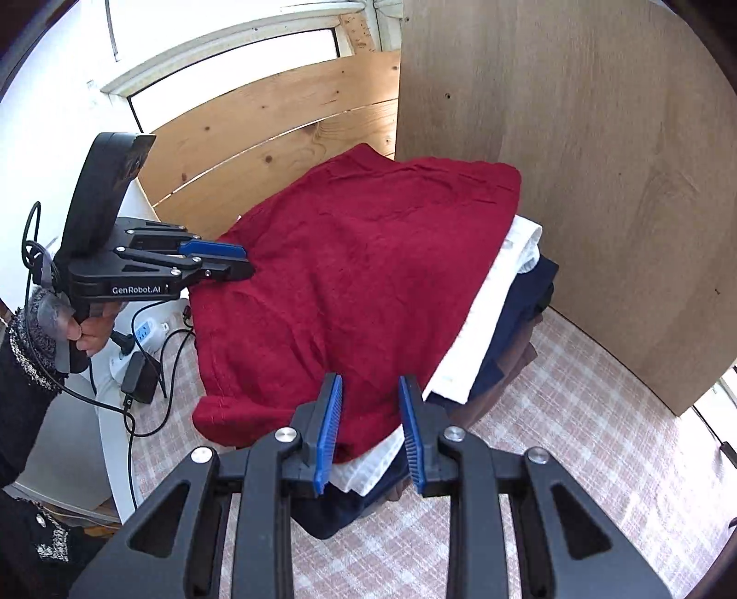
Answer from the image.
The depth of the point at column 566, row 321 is 30.3 centimeters.
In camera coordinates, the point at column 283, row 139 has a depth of 31.9 centimeters.
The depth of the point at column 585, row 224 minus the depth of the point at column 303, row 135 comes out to -9.1 centimeters.
